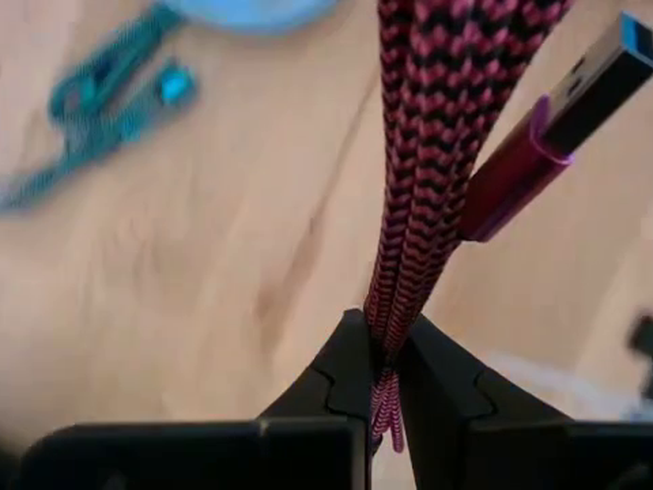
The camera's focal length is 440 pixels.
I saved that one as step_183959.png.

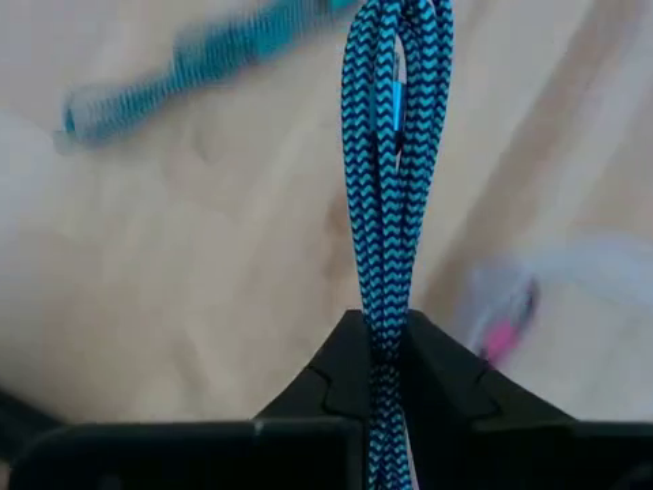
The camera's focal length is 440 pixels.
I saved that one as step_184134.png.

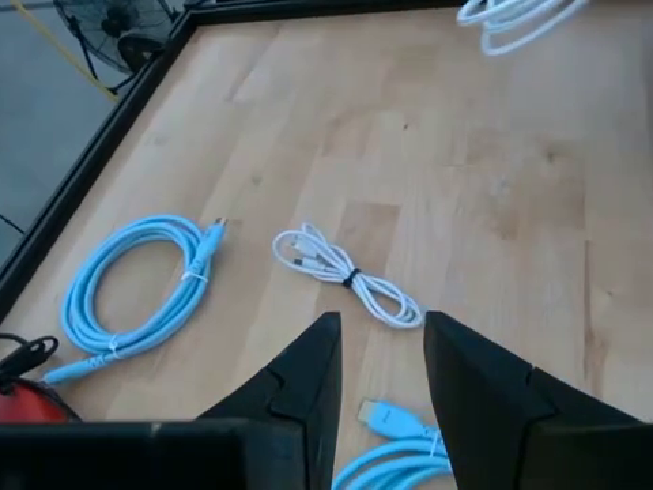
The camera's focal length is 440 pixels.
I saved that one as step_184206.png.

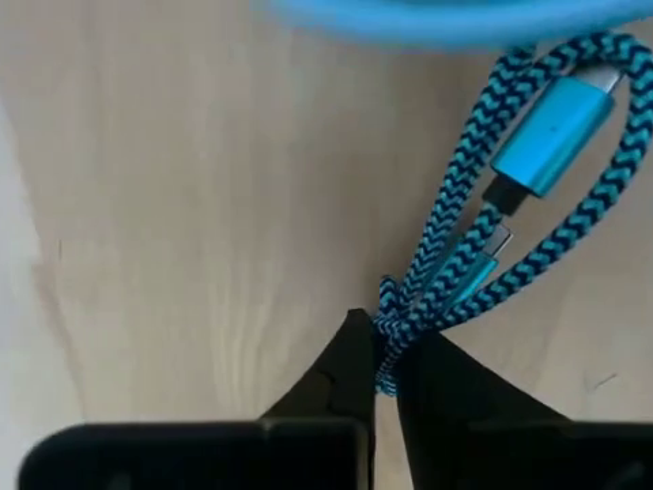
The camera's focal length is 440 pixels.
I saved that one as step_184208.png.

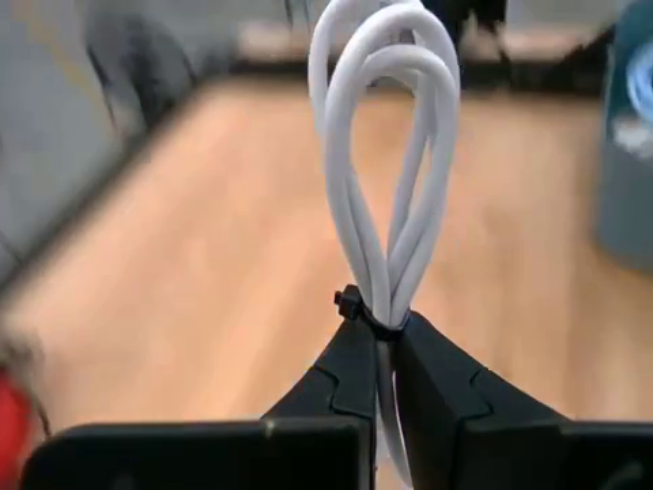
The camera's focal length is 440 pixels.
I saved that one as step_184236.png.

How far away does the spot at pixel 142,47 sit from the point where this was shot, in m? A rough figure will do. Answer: 2.13 m
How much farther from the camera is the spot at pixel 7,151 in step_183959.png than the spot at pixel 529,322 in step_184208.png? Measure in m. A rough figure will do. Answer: 0.17 m
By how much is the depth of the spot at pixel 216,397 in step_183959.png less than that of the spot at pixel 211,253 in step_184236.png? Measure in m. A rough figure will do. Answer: 0.18 m
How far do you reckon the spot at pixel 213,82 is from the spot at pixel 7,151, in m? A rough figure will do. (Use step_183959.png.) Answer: 0.14 m
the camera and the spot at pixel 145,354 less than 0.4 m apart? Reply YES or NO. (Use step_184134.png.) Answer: YES
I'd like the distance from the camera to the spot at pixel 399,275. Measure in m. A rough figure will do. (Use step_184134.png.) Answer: 0.09 m
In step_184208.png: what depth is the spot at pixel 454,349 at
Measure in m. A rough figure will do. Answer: 0.08 m
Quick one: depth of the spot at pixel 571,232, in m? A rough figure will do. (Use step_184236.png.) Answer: 0.40 m
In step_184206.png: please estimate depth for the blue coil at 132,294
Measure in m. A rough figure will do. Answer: 0.40 m
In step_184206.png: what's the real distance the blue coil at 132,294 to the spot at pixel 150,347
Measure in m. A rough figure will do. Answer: 0.07 m
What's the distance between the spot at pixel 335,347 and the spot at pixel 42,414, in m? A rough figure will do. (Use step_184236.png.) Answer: 0.40 m
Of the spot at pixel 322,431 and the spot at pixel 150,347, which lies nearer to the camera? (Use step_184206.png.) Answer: the spot at pixel 322,431
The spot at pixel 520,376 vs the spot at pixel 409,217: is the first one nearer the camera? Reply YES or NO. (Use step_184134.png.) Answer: NO
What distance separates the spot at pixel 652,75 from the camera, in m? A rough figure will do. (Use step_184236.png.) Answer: 0.41 m
